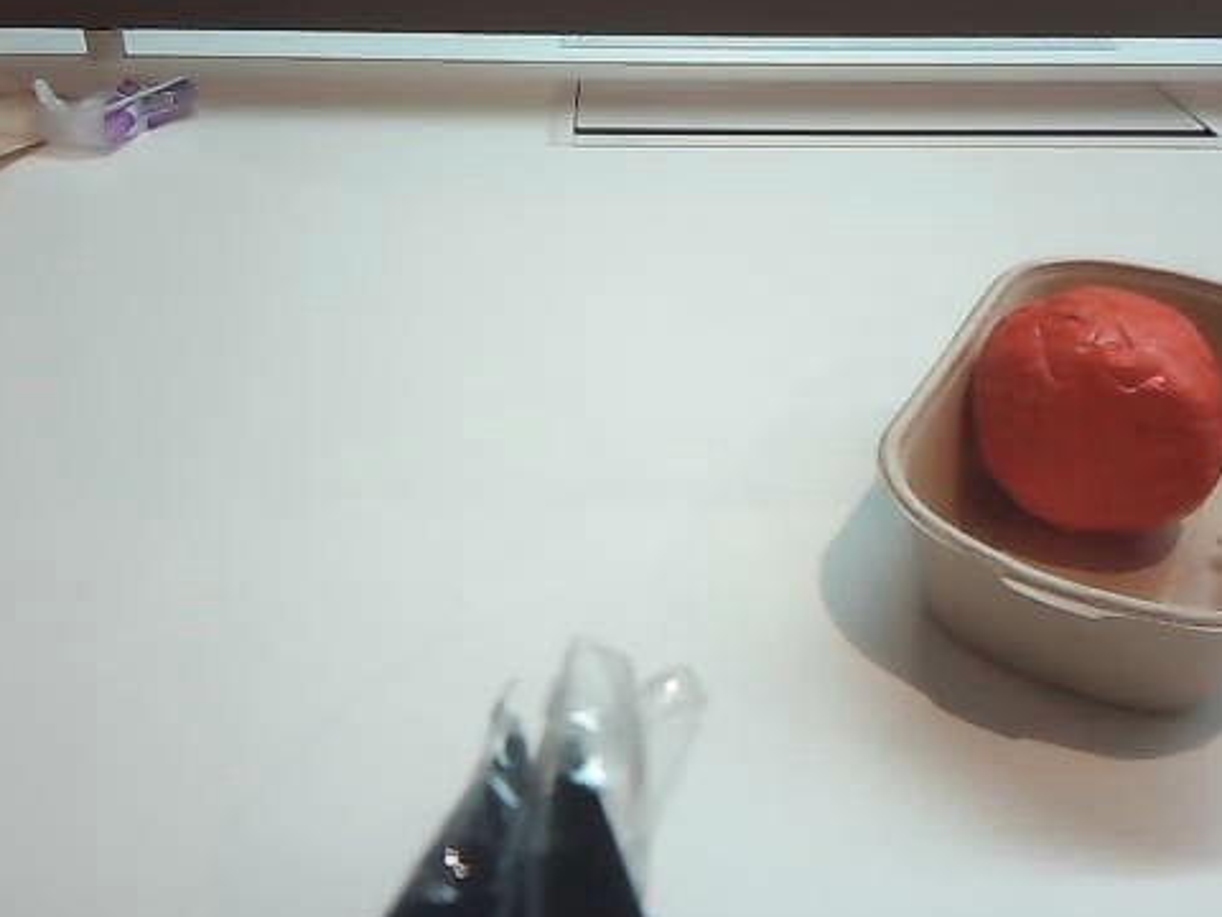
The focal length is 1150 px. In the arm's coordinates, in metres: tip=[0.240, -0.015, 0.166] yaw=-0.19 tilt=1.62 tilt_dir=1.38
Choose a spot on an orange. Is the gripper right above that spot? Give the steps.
Orange: pixel (1103, 406)
Spot straight below the gripper: below the image
Error right in the image: about 0.134 m
Error up in the image: about 0.212 m
Image right, in the arm's axes = (cos(yaw), sin(yaw)) = (cos(-0.19), sin(-0.19)) = (0.982, -0.189)
Image up, in the arm's axes = (-sin(yaw), cos(yaw)) = (0.189, 0.982)
Move = error right * image right + error up * image up = 0.134 * (0.982, -0.189) + 0.212 * (0.189, 0.982) = (0.172, 0.183) m
Goal = tip + move = (0.240, -0.015) + (0.172, 0.183) = (0.412, 0.168) m
Length of the move = sqrt(0.172^2 + 0.183^2) = 0.251 m
Lined up (within 0.02 m)? 0.251 >= 0.02, so no
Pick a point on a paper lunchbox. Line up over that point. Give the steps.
Paper lunchbox: pixel (1034, 597)
Spot straight below the gripper: below the image
Error right in the image: about 0.099 m
Error up in the image: about 0.148 m
Image right, in the arm's axes = (cos(yaw), sin(yaw)) = (cos(-0.19), sin(-0.19)) = (0.982, -0.189)
Image up, in the arm's axes = (-sin(yaw), cos(yaw)) = (0.189, 0.982)
Move = error right * image right + error up * image up = 0.099 * (0.982, -0.189) + 0.148 * (0.189, 0.982) = (0.125, 0.127) m
Goal = tip + move = (0.240, -0.015) + (0.125, 0.127) = (0.365, 0.112) m
Length of the move = sqrt(0.125^2 + 0.127^2) = 0.178 m
Lined up already (within 0.02 m)? 0.178 >= 0.02, so no
